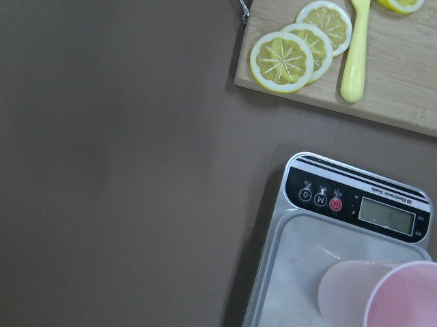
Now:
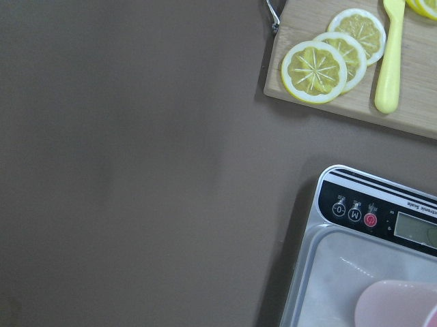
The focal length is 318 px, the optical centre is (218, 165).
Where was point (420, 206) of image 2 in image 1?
[383, 191]
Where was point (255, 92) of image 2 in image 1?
[226, 82]
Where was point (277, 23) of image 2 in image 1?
[247, 14]
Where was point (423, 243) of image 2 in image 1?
[386, 226]
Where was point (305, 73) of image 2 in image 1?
[273, 63]
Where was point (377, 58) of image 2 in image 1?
[343, 49]
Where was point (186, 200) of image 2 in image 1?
[157, 187]
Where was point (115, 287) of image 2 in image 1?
[87, 273]
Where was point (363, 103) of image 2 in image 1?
[330, 93]
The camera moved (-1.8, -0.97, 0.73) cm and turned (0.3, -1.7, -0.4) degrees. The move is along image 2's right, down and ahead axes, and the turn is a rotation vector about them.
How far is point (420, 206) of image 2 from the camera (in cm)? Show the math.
In image 1: (383, 191)
Lens distortion: small
Without the rotation = (383, 191) rotated by (-0.3, 1.7, 0.4) degrees = (395, 194)
Shift in x = 395 − 420 = -25 px
Pixels from centre = 395 − 218 = 177 px
Depth = (focal length × move right − pixels from centre × move ahead) ÷ shift = (318 × (-1.8) − 177 × 0.73) ÷ (-25) = (-572.4 − 129.21) ÷ (-25) = -701.61 ÷ (-25) = 28.1 cm
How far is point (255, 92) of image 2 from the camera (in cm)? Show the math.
In image 1: (226, 82)
Lens distortion: small
Without the rotation = (226, 82) rotated by (-0.3, 1.7, 0.4) degrees = (236, 84)
Shift in x = 236 − 255 = -19 px
Pixels from centre = 236 − 218 = 18 px
Depth = (focal length × move right − pixels from centre × move ahead) ÷ shift = (318 × (-1.8) − 18 × 0.73) ÷ (-19) = (-572.4 − 13.14) ÷ (-19) = -585.54 ÷ (-19) = 30.8 cm
